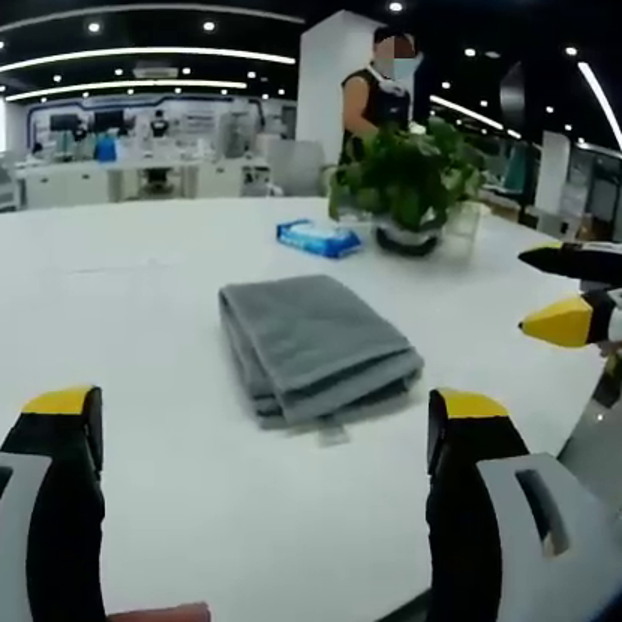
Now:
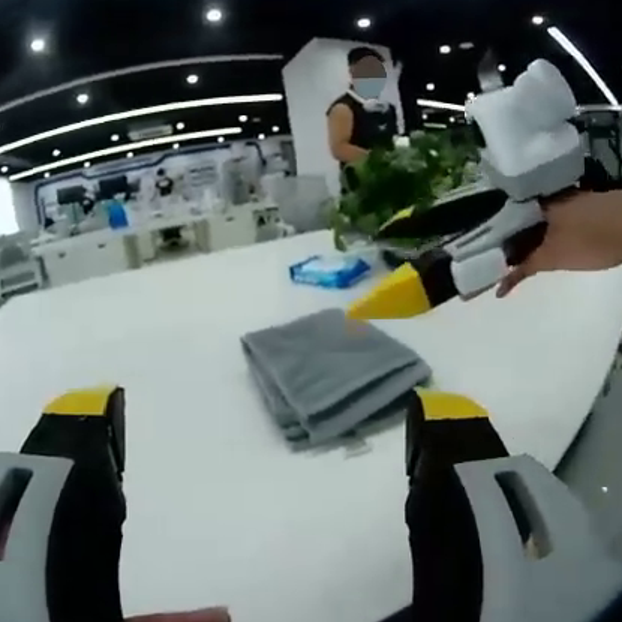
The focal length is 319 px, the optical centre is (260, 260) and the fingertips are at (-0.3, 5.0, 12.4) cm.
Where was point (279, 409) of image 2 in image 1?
[254, 377]
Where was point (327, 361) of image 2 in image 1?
[311, 332]
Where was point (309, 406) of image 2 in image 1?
[288, 379]
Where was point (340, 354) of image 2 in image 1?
[326, 326]
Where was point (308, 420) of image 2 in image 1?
[284, 394]
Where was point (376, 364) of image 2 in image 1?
[367, 345]
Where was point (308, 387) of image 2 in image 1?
[288, 357]
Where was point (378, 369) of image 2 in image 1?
[368, 350]
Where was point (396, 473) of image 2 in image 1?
[383, 467]
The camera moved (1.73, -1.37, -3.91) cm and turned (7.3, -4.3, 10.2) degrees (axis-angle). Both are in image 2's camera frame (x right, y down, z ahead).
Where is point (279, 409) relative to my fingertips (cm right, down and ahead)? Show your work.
Same point in image 1: (254, 377)
Lens distortion: small
Corrected for the turn = (254, 377) rotated by (-7.3, 4.3, -10.2) degrees = (304, 423)
Shift in x = 304 - 279 = 25 px
Pixels from centre = 304 - 260 = 44 px
Depth = (focal length · move right - pixels from centre · move ahead) / shift = (319 · 1.73 - 44 · (-3.91)) / 25 = (551.87 - (-172.04)) / 25 = 723.91 / 25 = 29.0 cm
Right of the camera ≈ 1.8 cm
Down from the camera ≈ 14.7 cm
Offset = (right, down, depth) - fingertips = (1.8, 14.7, 29.0) - (-0.3, 5.0, 12.4) = (2.1, 9.7, 16.6) cm
If I closed now, would that point be between the fingertips? no
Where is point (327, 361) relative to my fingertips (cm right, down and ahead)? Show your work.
Same point in image 1: (311, 332)
Lens distortion: too large to triangulate
Estimated depth ≈ 33.7 cm
Right of the camera ≈ 7.4 cm
Down from the camera ≈ 11.3 cm
Offset = (right, down, depth) - fingertips = (7.4, 11.3, 33.7) - (-0.3, 5.0, 12.4) = (7.7, 6.3, 21.3) cm
If I closed now, would that point be between the fingertips? no
